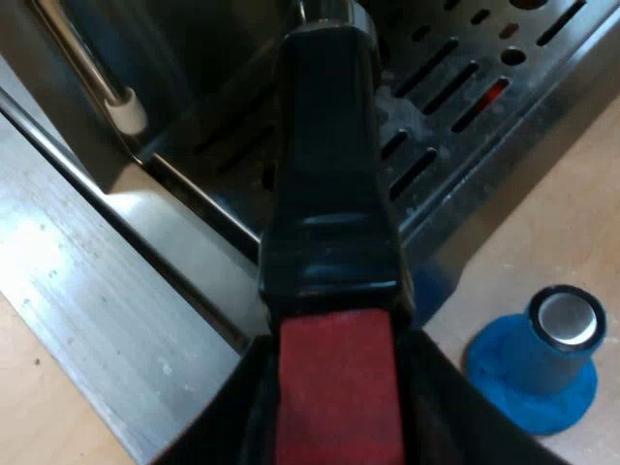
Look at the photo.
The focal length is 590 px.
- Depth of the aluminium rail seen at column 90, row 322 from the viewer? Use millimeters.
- 233mm.
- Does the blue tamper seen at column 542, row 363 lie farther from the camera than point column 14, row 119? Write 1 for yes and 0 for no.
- 0
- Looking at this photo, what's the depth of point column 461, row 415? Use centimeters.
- Depth: 8.4cm.
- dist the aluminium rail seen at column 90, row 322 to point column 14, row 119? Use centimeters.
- That's roughly 12.5cm.
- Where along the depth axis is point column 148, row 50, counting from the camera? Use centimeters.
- Approximately 23.2cm.
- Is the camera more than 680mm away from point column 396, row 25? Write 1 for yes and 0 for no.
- 0
